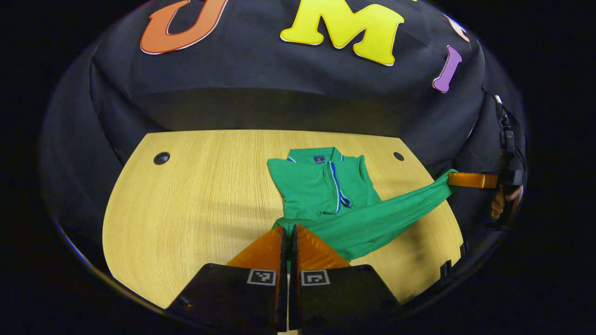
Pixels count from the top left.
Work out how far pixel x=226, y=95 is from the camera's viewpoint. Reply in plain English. Along the camera's viewing axis, pixel x=226, y=95 is 11.5 inches out.
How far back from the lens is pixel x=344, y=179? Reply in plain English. The z-distance from the camera to pixel x=344, y=179 is 13.4 inches.
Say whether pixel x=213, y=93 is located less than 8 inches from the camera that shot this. Nope
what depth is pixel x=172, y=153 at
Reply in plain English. The camera sees pixel x=172, y=153 at a depth of 12.2 inches.
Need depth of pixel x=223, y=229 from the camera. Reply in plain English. In this image, the depth of pixel x=223, y=229 is roughly 9.2 inches.
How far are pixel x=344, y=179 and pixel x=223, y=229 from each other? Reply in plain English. The Euclidean distance from pixel x=344, y=179 to pixel x=223, y=229 measures 11.4 inches.
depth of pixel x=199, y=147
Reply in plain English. The camera is separated from pixel x=199, y=147 by 13.4 inches.
